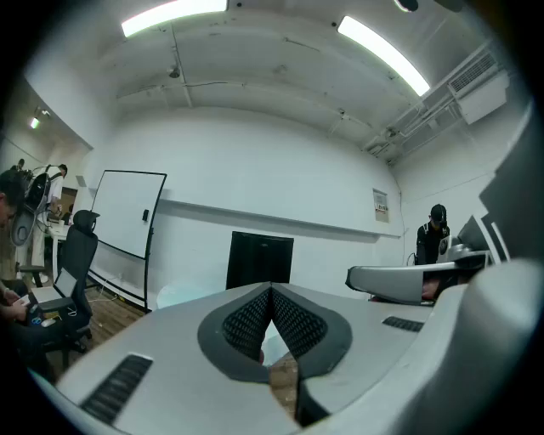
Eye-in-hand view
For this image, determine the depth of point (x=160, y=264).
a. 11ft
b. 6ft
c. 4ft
c.
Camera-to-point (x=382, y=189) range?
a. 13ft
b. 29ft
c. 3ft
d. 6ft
d.
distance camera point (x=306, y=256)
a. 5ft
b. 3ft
a.
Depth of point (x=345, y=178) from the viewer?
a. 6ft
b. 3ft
a.
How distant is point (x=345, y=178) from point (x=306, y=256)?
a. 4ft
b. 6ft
a.
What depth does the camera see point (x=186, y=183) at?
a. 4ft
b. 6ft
a.
